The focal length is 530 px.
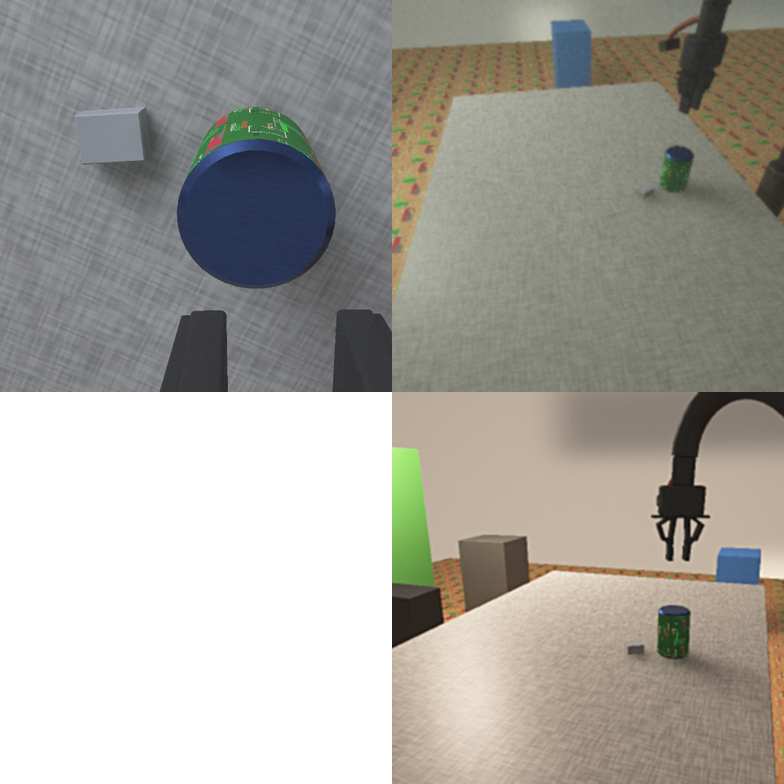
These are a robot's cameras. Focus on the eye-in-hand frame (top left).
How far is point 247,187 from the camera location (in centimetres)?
23.7

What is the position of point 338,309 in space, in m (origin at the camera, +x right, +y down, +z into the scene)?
(0.102, 0.081, 0.372)

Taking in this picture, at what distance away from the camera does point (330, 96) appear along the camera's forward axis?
1.077ft

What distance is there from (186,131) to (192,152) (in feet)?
0.05

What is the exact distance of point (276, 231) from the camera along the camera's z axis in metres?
0.24

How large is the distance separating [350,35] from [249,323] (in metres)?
0.21

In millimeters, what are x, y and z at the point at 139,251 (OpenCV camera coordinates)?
(-39, 39, 374)

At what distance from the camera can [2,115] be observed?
354 millimetres

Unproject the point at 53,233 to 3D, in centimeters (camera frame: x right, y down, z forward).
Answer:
(-9.9, 2.6, 37.6)

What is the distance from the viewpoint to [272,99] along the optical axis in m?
0.33

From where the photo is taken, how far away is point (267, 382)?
0.40 metres

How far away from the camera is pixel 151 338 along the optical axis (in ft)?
1.29

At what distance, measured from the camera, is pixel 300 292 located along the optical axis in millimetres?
371

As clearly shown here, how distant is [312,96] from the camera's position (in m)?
0.33
